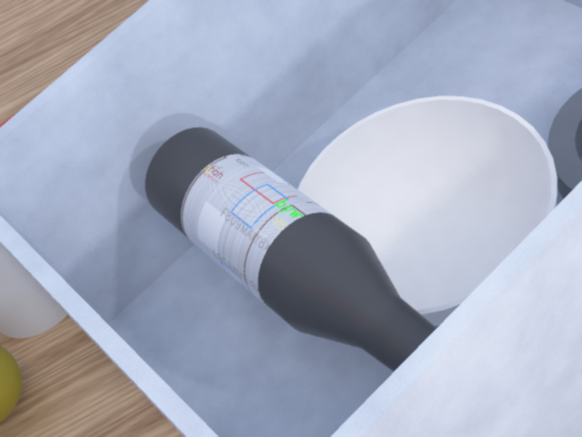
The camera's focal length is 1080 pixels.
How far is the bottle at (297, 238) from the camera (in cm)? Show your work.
Real size ≈ 5.8 cm
Endpoints: (252, 292), (323, 208)
Apparent size = √((323 - 252)² + (292 - 208)²) = 110 px
Distance from the camera = focal length × real size / apparent size = 1080 × 5.8 / 110 = 56.9 cm
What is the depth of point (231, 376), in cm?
65.5
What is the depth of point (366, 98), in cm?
75.7
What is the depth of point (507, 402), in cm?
47.8
